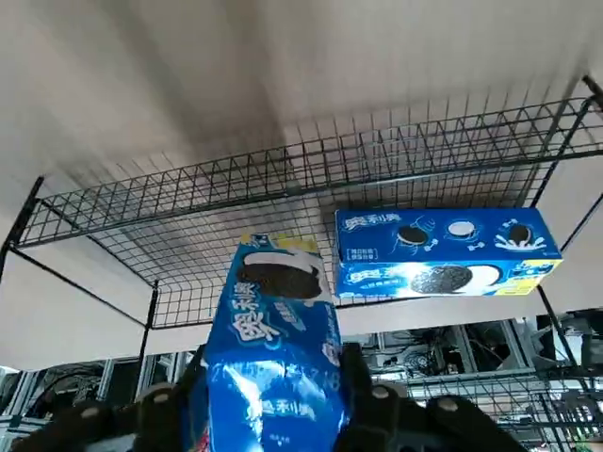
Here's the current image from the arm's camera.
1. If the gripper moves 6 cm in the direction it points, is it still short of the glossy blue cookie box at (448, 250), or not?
yes
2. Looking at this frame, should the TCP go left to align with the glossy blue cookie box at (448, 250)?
no
